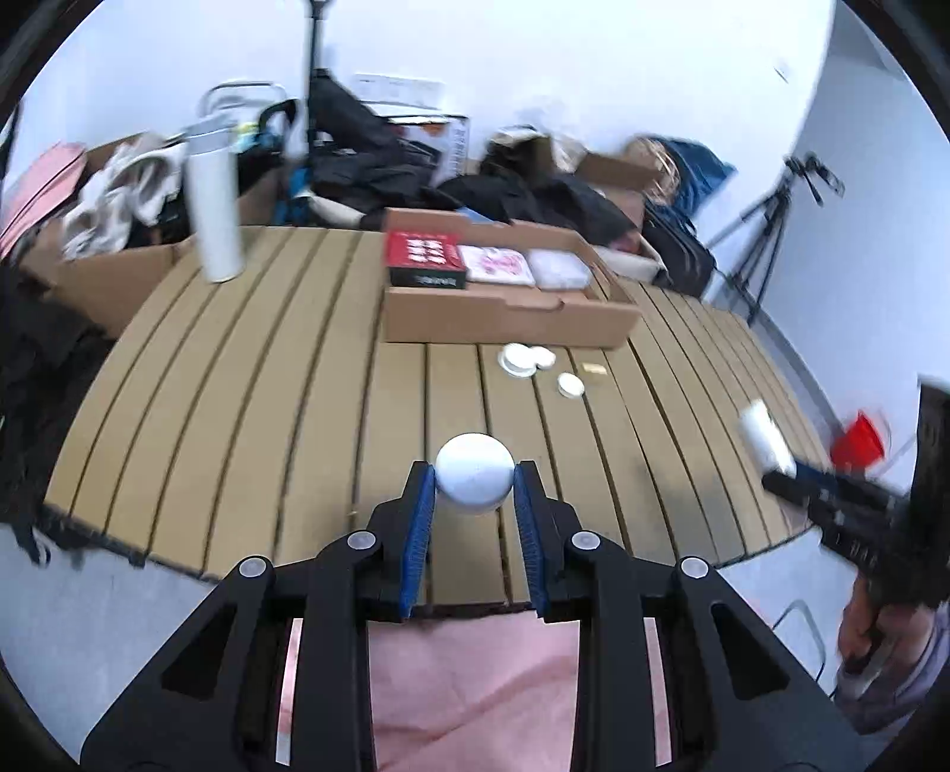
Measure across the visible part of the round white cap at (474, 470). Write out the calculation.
True span ≈ 2.7 cm
Endpoints: (455, 505), (493, 438)
Span in pixels = √((493 − 455)² + (505 − 438)²) = 77 px
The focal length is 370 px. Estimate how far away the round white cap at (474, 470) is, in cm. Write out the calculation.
Depth = focal length × true span ÷ span in pixels = 370 × 2.7 ÷ 77 = 13.0 cm
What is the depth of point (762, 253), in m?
0.941
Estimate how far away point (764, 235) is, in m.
0.881
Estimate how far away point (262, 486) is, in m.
0.245
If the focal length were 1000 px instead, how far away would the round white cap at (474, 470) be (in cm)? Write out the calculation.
Depth = focal length × true span ÷ span in pixels = 1000 × 2.7 ÷ 77 = 35.1 cm
